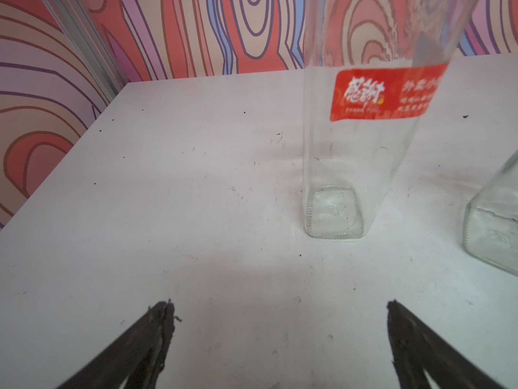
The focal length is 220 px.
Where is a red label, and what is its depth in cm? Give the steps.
Pixel: (374, 93)
Edge pixels: (333, 96), (436, 89)
Size in the image = sqrt((436 - 333)^2 + (96 - 89)^2) = 103 px
Real size: about 4.2 cm
Depth = focal length * real size / size in the image = 220 * 4.2 / 103 = 9.0 cm
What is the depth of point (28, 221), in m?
0.221
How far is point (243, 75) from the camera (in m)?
0.376
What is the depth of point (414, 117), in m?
0.095
